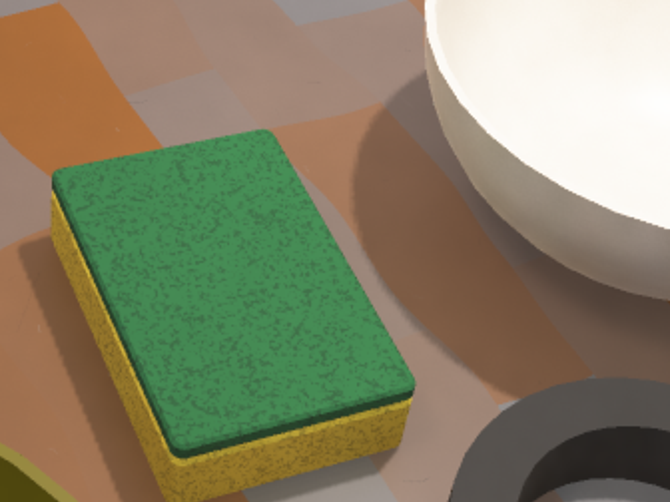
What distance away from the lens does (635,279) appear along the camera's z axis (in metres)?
0.50

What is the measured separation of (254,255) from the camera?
50.2cm

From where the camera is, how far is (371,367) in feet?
1.57

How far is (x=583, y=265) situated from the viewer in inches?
20.16

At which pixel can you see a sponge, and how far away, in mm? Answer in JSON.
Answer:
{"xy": [226, 315], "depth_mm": 484}
